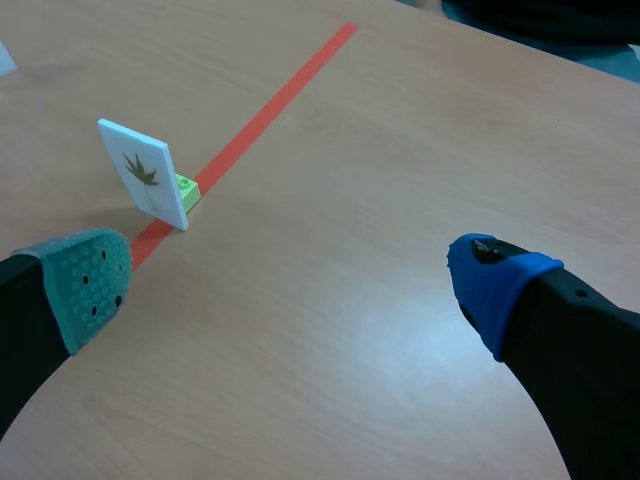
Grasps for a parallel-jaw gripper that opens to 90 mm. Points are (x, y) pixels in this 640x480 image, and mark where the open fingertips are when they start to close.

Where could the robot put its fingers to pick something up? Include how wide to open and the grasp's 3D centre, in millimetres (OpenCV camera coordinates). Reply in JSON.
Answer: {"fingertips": [[100, 146], [191, 177]], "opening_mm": 79, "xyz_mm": [-138, -58, 295]}

